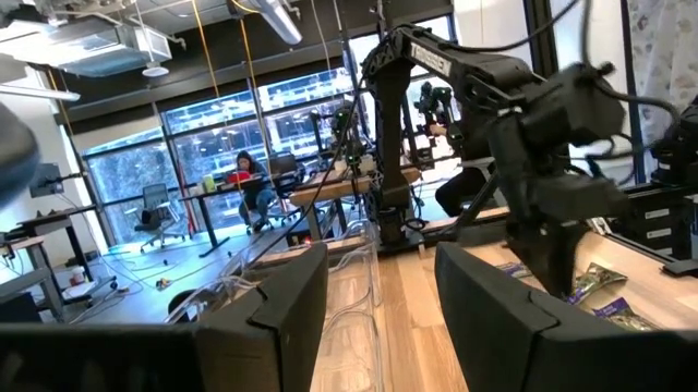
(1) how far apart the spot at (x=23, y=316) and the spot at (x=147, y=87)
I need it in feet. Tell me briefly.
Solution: Measured point to point, the spot at (x=23, y=316) and the spot at (x=147, y=87) are 9.3 ft apart.
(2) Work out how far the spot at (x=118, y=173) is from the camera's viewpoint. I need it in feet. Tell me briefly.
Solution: From the viewpoint of this photo, the spot at (x=118, y=173) is 15.0 ft away.
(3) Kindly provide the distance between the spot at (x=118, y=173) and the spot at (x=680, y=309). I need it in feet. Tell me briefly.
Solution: distance from the spot at (x=118, y=173) to the spot at (x=680, y=309) is roughly 17.8 ft
